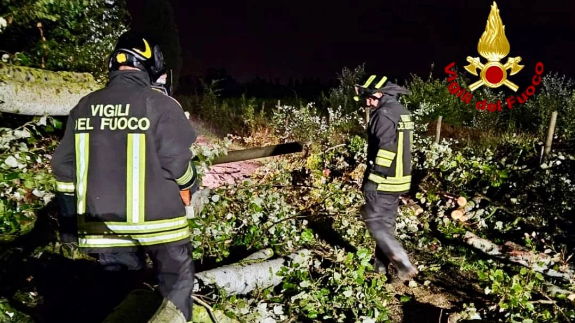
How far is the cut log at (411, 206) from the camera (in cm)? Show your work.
Edge pixels: (402, 196), (420, 213)
Actual size ~ 36.2 cm
Size in the image = sqrt((420 - 402)**2 + (213 - 196)**2) = 25 px
Focal length ~ 410 px
Distance = focal length * actual size / size in the image = 410 * 36.2 / 25 = 593.7 cm
